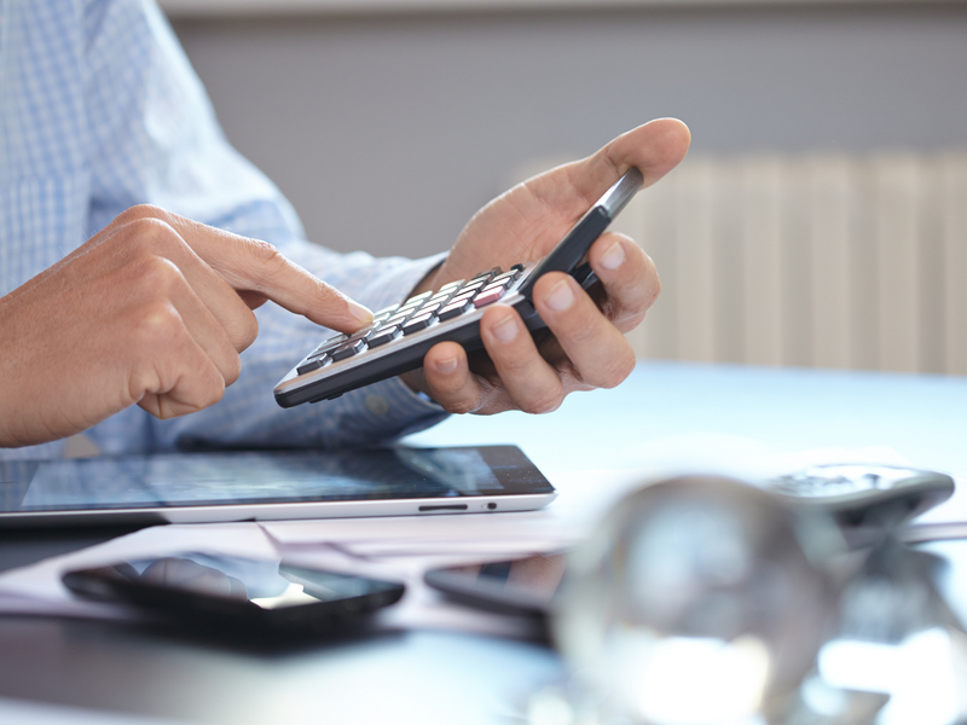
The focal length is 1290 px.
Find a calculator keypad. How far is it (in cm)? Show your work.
Location: (415, 315)
Endpoints: (296, 369), (523, 267)
Span in pixels = √((523 − 296)² + (369 − 267)²) = 249 px
True span ≈ 10.7 cm
Distance from the camera = focal length × true span ÷ span in pixels = 1290 × 10.7 ÷ 249 = 55.4 cm
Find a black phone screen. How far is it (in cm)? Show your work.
Location: (235, 589)
Endpoints: (65, 579), (399, 596)
Span in pixels = √((399 − 65)² + (596 − 579)²) = 334 px
True span ≈ 10.2 cm
Distance from the camera = focal length × true span ÷ span in pixels = 1290 × 10.2 ÷ 334 = 39.4 cm
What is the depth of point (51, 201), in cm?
79.1
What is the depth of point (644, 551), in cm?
34.1
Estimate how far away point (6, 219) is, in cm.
78.5
